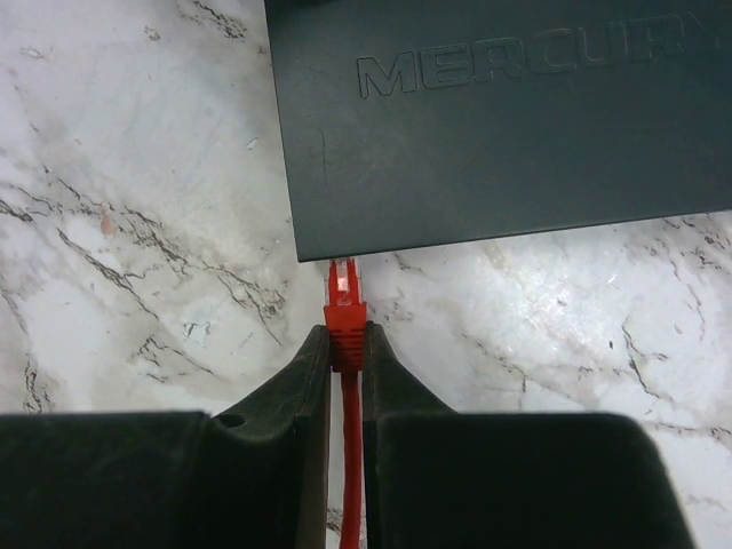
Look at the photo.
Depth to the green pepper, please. I can't find the green pepper in this picture.
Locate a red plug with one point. (343, 300)
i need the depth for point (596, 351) about 15.6 cm
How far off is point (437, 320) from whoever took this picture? about 15.7 cm
